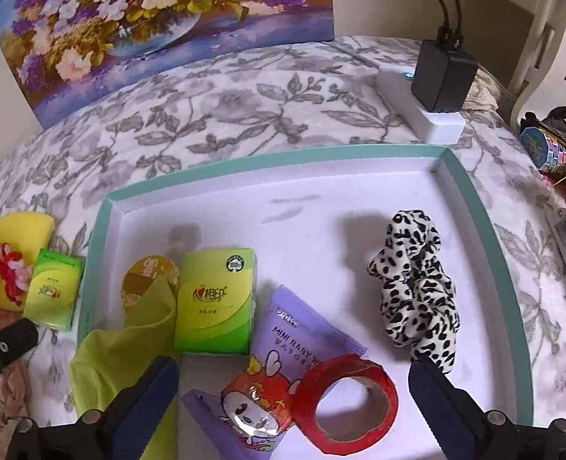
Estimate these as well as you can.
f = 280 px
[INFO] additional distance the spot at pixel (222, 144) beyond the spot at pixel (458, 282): 9.4 centimeters.
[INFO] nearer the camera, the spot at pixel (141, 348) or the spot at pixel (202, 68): The spot at pixel (141, 348).
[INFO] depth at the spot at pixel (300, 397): 11.6 centimeters.
